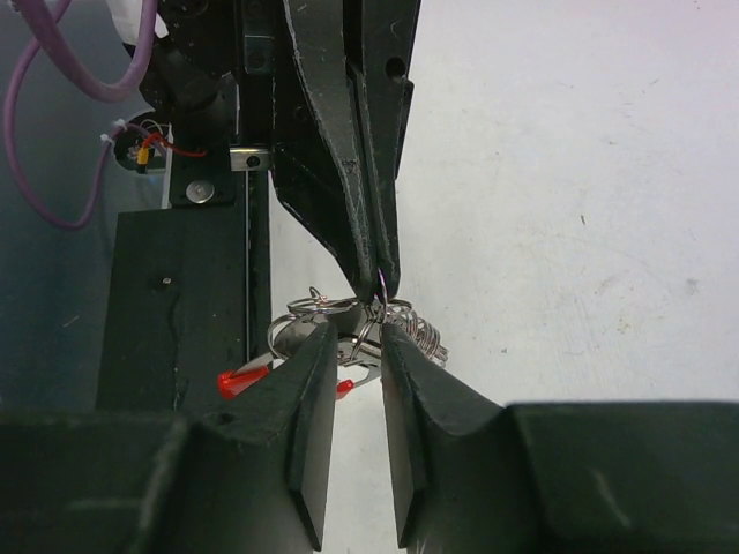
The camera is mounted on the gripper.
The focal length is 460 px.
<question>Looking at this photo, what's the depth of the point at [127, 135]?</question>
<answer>52.4 cm</answer>
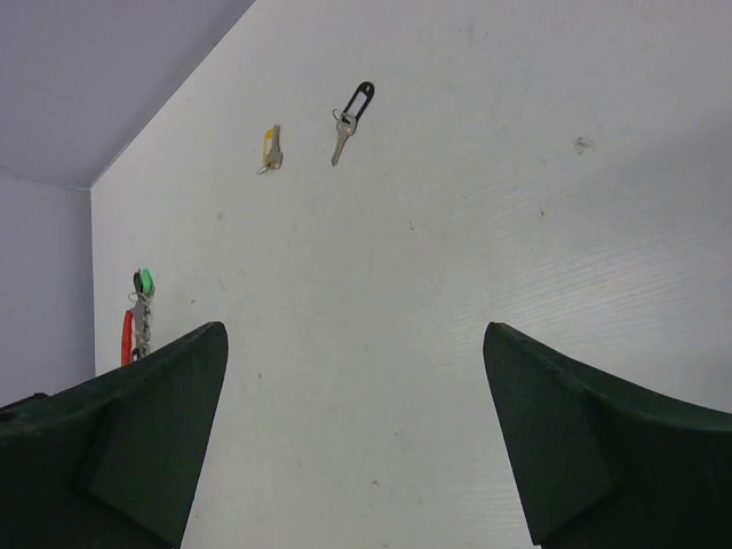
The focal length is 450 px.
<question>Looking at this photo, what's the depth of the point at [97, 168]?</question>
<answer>91.9 cm</answer>
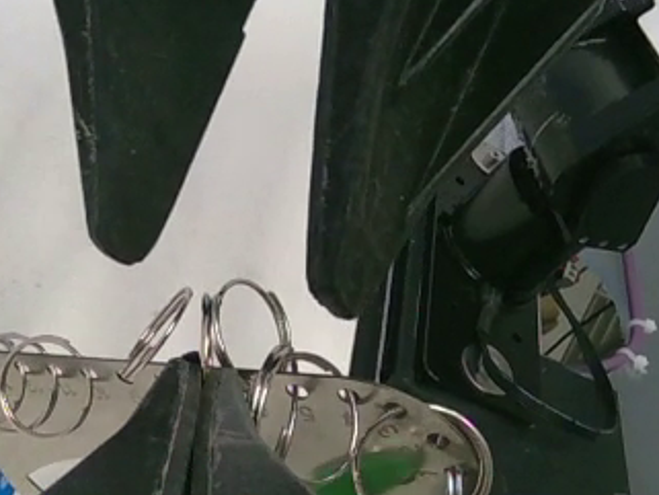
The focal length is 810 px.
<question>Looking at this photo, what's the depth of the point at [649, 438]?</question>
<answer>45.6 cm</answer>
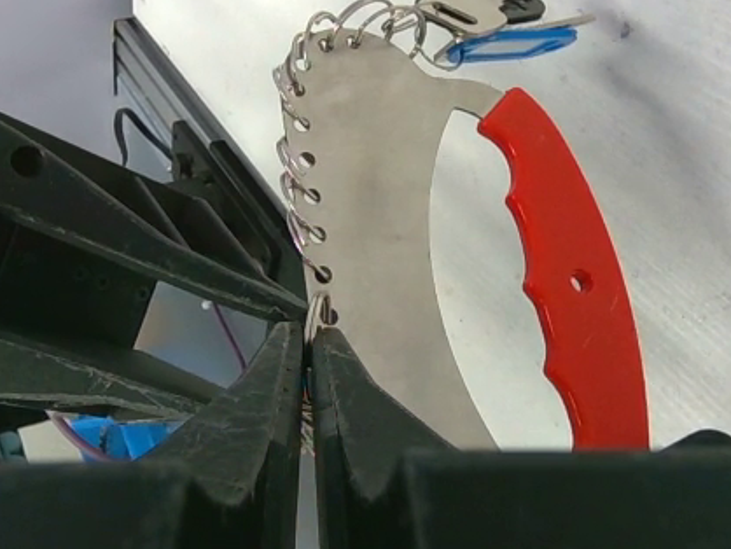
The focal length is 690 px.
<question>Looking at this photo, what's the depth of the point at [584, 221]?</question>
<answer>18.2 cm</answer>
